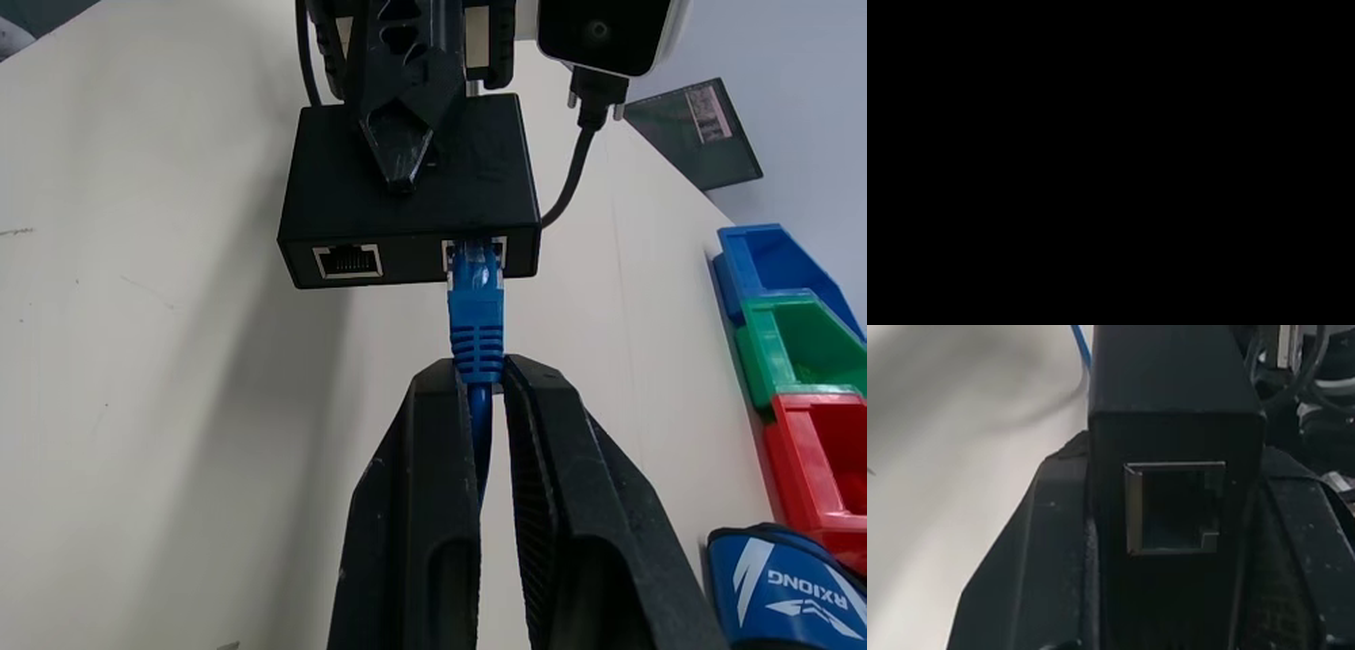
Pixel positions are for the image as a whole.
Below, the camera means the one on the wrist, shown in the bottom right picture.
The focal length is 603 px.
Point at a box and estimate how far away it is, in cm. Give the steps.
Position in the image: (1172, 496)
Edge pixels: (1091, 494), (1249, 494)
Apparent size = 1249 − 1091 = 158 px
True size ≈ 1.9 cm
Depth = focal length × true size ÷ apparent size = 603 × 1.9 ÷ 158 = 7.3 cm
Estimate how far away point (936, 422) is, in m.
0.26
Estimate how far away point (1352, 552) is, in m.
0.07
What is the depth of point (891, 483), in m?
0.22
